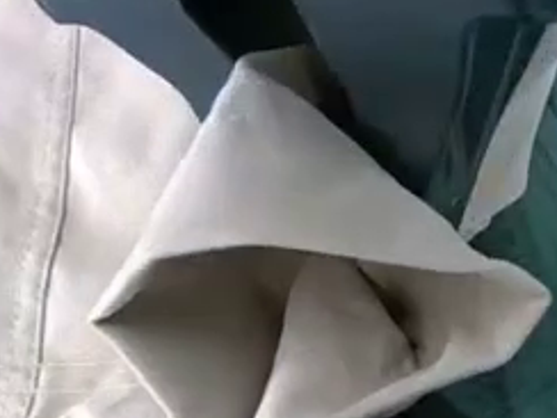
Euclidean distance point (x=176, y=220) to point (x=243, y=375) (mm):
29
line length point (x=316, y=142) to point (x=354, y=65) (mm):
12
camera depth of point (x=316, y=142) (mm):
104
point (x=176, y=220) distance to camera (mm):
98
